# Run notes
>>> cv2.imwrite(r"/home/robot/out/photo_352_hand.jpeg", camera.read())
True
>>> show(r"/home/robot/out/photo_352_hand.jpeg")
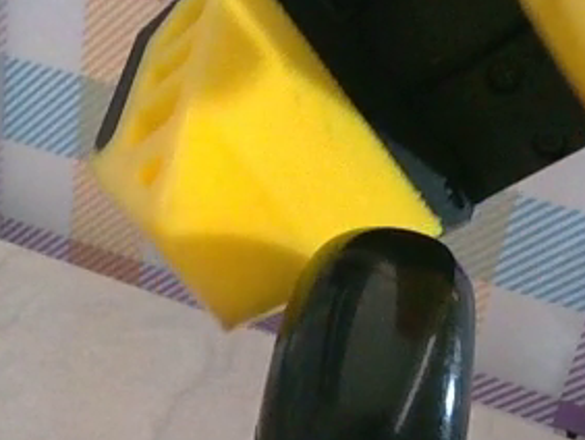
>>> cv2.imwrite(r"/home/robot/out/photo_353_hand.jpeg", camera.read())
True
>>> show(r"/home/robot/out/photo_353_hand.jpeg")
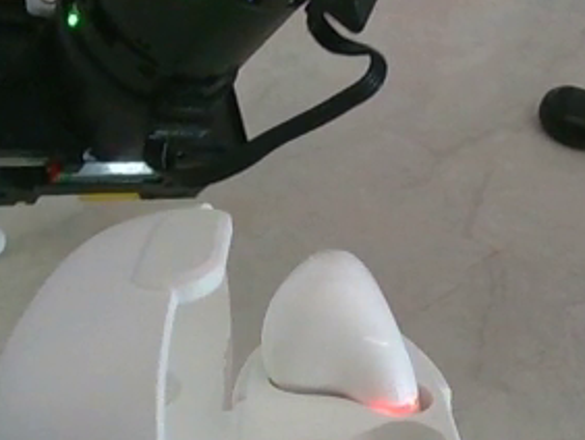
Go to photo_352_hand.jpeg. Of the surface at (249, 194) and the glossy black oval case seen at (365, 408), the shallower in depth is the glossy black oval case seen at (365, 408).
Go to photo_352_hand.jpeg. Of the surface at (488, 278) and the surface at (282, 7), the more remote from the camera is the surface at (488, 278).
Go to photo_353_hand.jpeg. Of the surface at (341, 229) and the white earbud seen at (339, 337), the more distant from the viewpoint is the surface at (341, 229).
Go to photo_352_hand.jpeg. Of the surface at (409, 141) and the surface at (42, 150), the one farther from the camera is the surface at (42, 150).
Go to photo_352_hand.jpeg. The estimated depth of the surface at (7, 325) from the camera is 26.8 inches.
